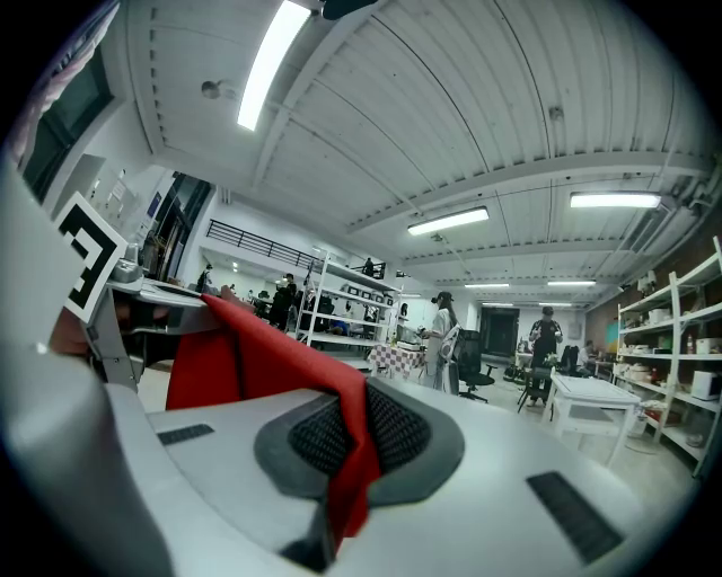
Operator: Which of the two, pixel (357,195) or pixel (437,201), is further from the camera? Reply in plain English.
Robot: Of pixel (357,195) and pixel (437,201), the more remote from the camera is pixel (357,195).
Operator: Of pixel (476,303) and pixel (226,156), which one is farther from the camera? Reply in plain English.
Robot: Between pixel (226,156) and pixel (476,303), the more distant from the lens is pixel (476,303).
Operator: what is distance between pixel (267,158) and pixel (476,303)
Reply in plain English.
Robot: From pixel (267,158) to pixel (476,303) it is 6.41m.
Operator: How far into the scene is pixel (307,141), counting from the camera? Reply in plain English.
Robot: The estimated depth of pixel (307,141) from the camera is 1.59m.
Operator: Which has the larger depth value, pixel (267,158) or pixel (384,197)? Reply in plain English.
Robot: Of pixel (267,158) and pixel (384,197), the more distant from the viewpoint is pixel (384,197).
